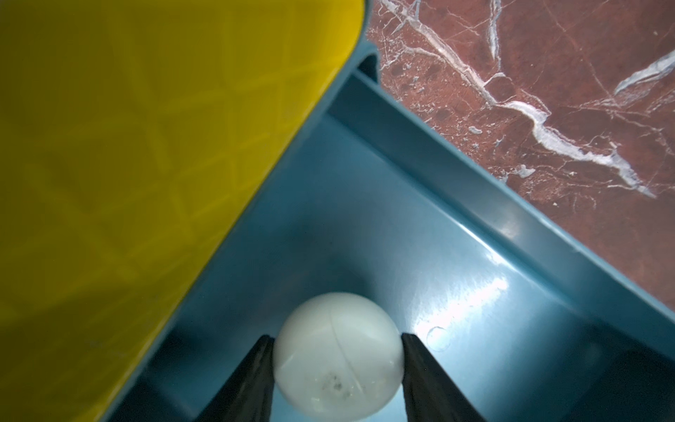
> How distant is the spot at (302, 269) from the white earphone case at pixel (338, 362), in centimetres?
5.1
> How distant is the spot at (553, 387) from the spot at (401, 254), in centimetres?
9.8
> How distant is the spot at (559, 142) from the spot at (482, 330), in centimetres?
15.1
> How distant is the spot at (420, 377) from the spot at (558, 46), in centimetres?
24.2
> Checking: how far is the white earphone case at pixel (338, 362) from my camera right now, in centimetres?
8.3
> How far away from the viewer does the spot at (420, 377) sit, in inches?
2.9
